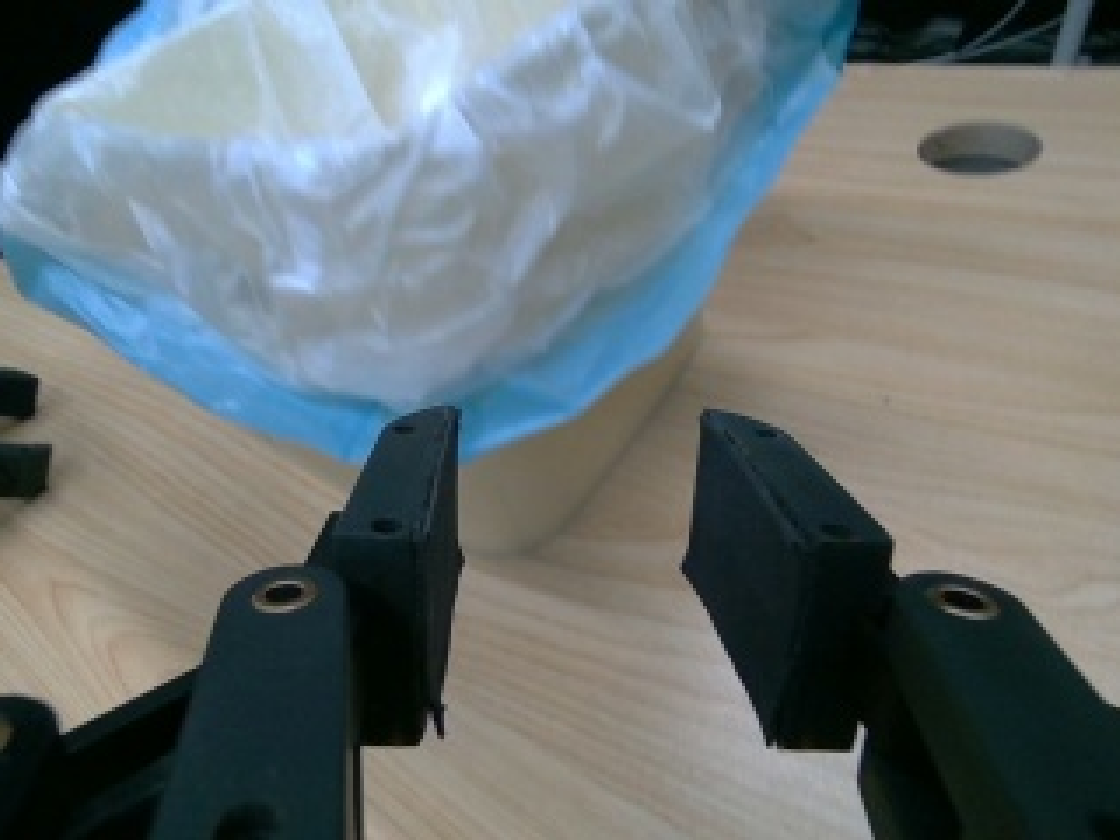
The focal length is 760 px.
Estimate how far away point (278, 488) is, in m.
0.299
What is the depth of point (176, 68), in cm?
24.8
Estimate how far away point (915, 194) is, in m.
0.336
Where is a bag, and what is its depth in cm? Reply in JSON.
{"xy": [376, 208], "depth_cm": 14.3}
